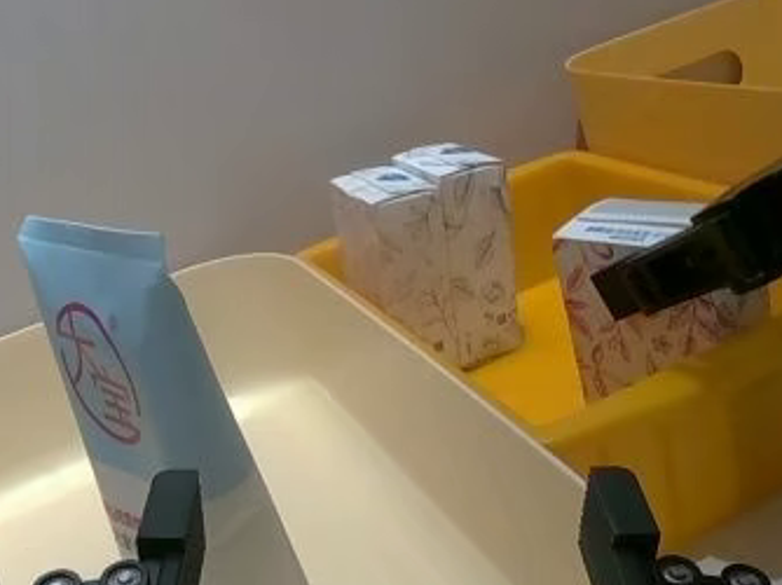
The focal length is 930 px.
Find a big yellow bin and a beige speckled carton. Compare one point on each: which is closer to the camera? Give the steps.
Big yellow bin: at (769, 408), depth ≈ 31.2 cm
Beige speckled carton: at (467, 179), depth ≈ 42.7 cm
Compare the depths: 31.2 < 42.7
Closer: big yellow bin
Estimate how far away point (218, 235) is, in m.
0.486
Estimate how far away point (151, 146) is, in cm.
45.9
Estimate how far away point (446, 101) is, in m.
0.512
